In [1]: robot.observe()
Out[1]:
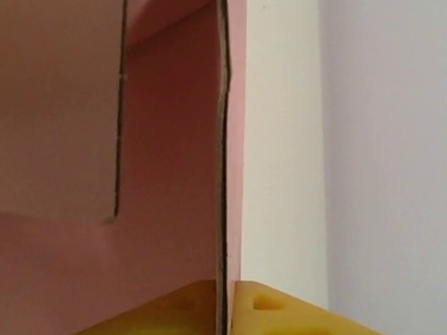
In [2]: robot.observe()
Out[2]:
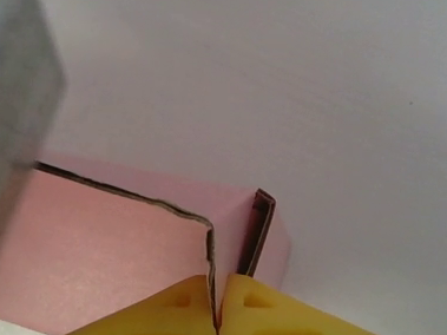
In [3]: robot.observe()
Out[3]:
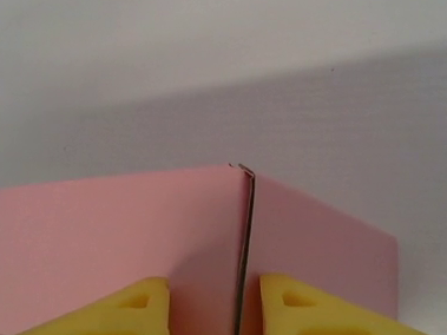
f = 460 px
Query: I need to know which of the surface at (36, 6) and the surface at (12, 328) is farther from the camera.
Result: It's the surface at (36, 6).
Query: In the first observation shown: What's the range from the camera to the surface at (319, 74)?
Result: About 20.6 in from the camera.
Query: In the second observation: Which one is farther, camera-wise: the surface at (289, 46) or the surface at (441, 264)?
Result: The surface at (289, 46) sits farther back.
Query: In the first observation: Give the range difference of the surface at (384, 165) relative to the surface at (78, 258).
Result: The surface at (384, 165) sits 18.3 in further back.
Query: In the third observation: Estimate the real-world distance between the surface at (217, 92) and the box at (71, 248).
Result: My estimate is 5.3 in.
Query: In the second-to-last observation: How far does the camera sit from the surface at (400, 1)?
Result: Somewhere near 8.4 in.
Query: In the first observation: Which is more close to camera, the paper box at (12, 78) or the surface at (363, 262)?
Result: Looks like the paper box at (12, 78).
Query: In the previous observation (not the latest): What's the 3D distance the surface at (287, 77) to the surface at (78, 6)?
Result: Best guess: 4.9 in.
